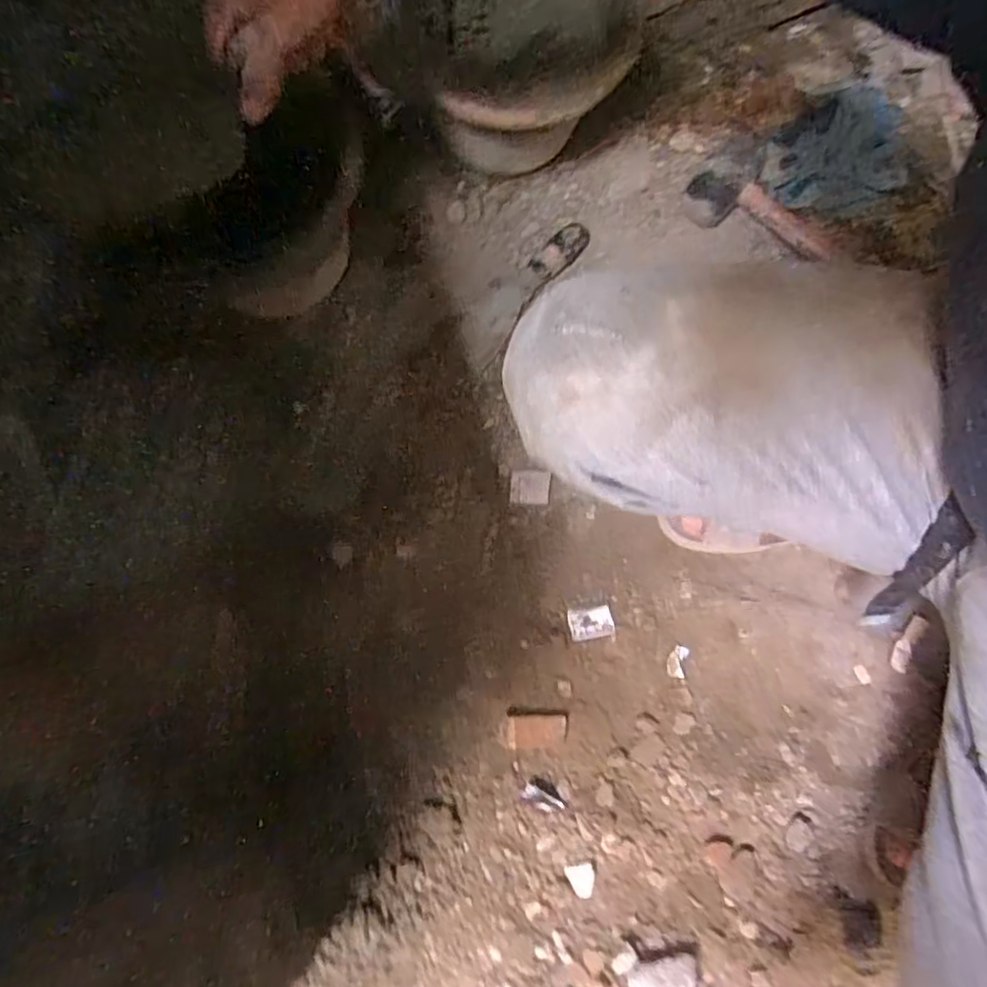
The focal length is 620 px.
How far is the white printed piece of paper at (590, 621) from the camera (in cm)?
60.5
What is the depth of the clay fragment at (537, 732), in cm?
57.9
